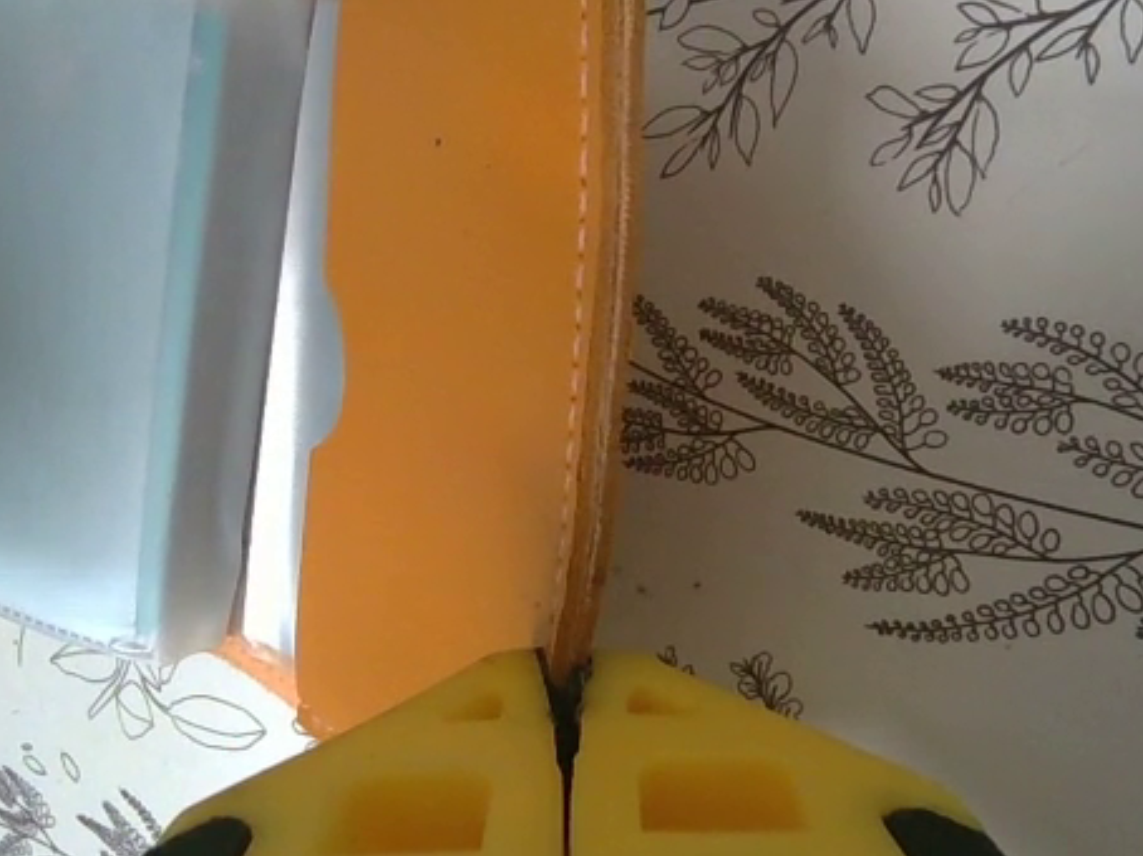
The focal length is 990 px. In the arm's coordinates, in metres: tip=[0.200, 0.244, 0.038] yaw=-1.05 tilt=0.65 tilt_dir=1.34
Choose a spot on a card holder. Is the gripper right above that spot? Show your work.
Card holder: pixel (474, 69)
Spot straight below the gripper: (670, 627)
Error right in the picture: about -0.010 m
Error up in the picture: about 0.062 m
Picture right, in the arm's axes = (cos(yaw), sin(yaw)) = (cos(-1.05), sin(-1.05)) = (0.498, -0.867)
Picture up, in the arm's axes = (-sin(yaw), cos(yaw)) = (0.867, 0.498)
Move = error right * picture right + error up * picture up = -0.010 * (0.498, -0.867) + 0.062 * (0.867, 0.498) = (0.049, 0.040) m
Goal = tip + move = (0.200, 0.244) + (0.049, 0.040) = (0.249, 0.284) m
Length of the move = sqrt(0.049^2 + 0.040^2) = 0.063 m
Lined up (within 0.02 m)? 0.063 >= 0.02, so no
